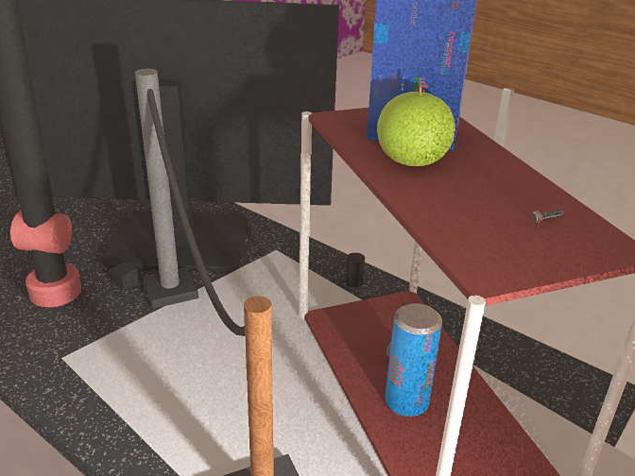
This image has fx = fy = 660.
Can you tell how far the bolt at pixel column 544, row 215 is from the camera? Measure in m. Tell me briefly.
It's roughly 0.576 metres from the lens.
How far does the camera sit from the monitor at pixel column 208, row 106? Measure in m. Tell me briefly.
The monitor at pixel column 208, row 106 sits about 0.975 metres away.
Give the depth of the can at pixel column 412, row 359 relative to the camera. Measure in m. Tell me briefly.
The camera is 0.726 metres from the can at pixel column 412, row 359.
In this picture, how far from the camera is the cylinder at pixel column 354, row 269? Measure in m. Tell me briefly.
Estimated at 0.991 metres.
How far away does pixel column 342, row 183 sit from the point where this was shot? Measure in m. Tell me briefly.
Roughly 2.955 metres from the viewpoint.
